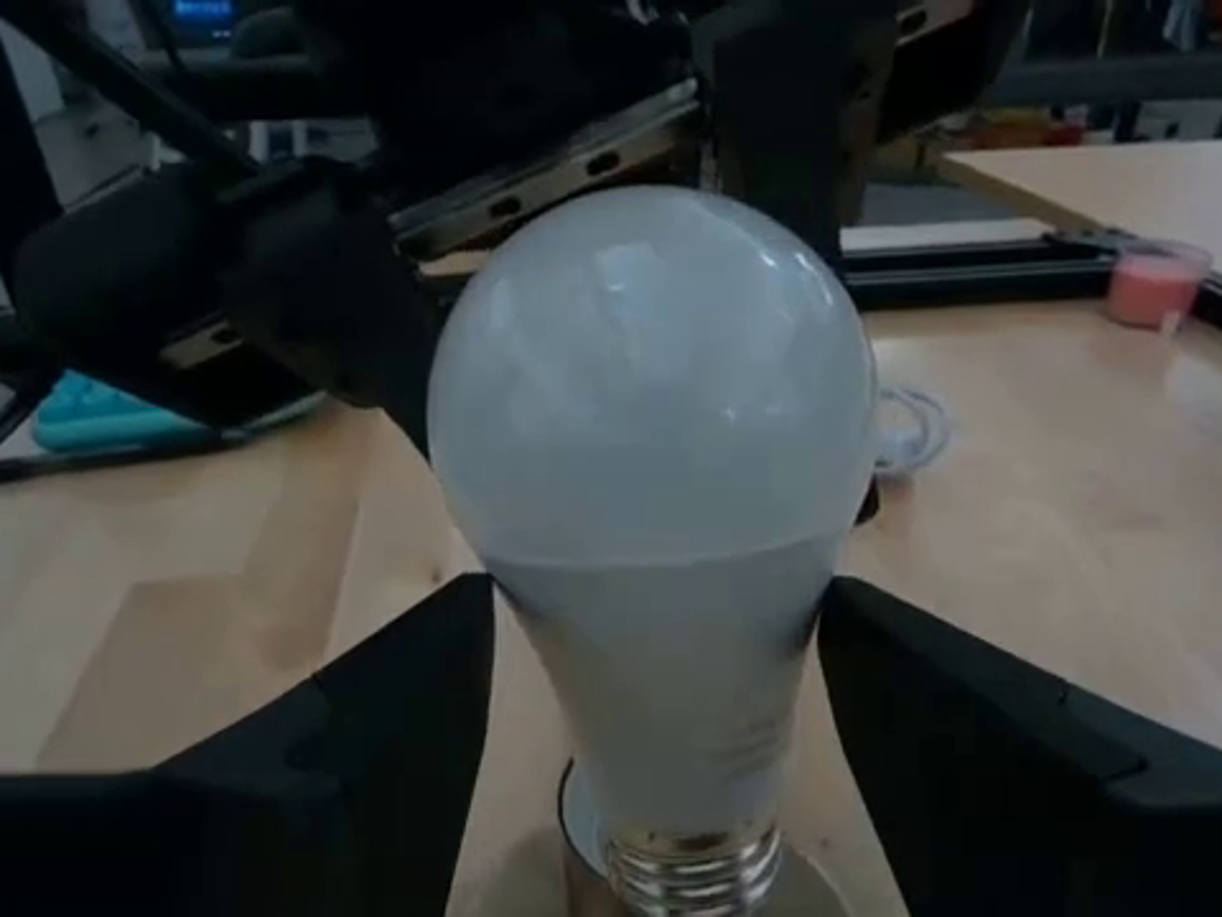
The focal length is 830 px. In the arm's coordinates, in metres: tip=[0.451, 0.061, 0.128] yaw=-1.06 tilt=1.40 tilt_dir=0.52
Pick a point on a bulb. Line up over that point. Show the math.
Bulb: pixel (650, 419)
Where the gripper would land: (654, 601)
Gap right in the image ≈ -0.002 m
Gap up in the image ≈ -0.012 m (measured in the arm's xy plane; from this camera angle, the point appears above the landing spot)
Image right, in the arm's axes = (cos(yaw), sin(yaw)) = (cos(-1.06), sin(-1.06)) = (0.489, -0.872)
Image up, in the arm's axes = (-sin(yaw), cos(yaw)) = (0.872, 0.489)
Move = gap right × image right + gap up × image up = -0.002 × (0.489, -0.872) + (-0.012) × (0.872, 0.489) = (-0.011, -0.004) m
New position = tip + move = (0.451, 0.061) + (-0.011, -0.004) = (0.440, 0.057) m
Length of the move = √((-0.011)² + (-0.004)²) = 0.012 m
Lined up already (within 0.02 m)? 0.012 < 0.02, so yes
